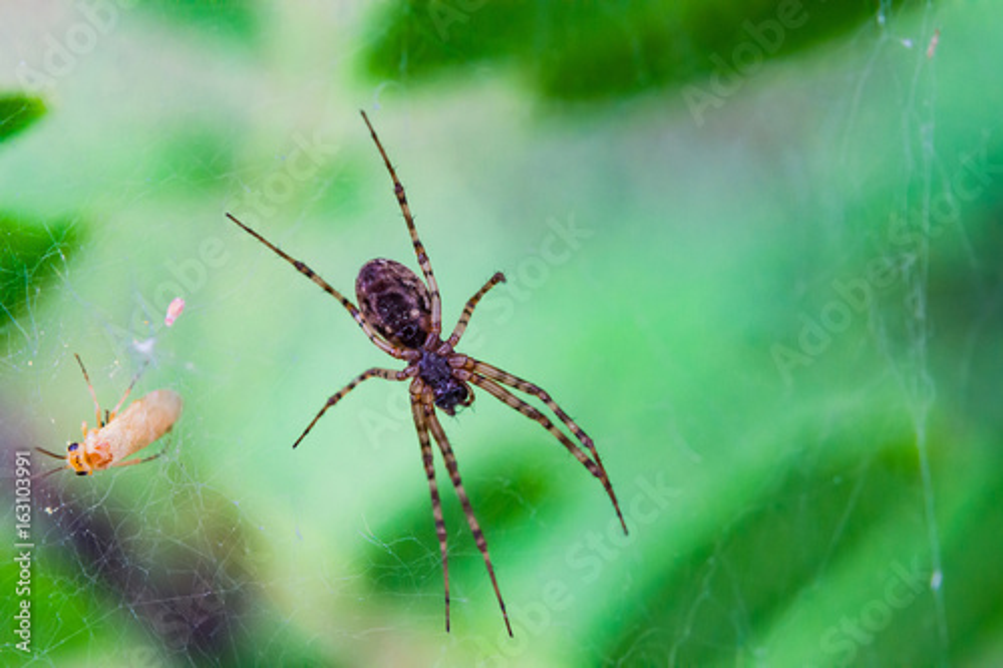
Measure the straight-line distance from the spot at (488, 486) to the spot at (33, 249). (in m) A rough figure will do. The distance is about 0.02 m.
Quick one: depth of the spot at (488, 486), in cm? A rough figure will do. The depth is 4 cm.
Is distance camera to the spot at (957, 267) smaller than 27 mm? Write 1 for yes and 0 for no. 0
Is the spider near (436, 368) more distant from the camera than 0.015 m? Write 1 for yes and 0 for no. 1
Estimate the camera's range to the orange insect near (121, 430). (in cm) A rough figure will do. It's 4 cm away.
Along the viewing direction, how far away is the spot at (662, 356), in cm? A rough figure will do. 4 cm from the camera.
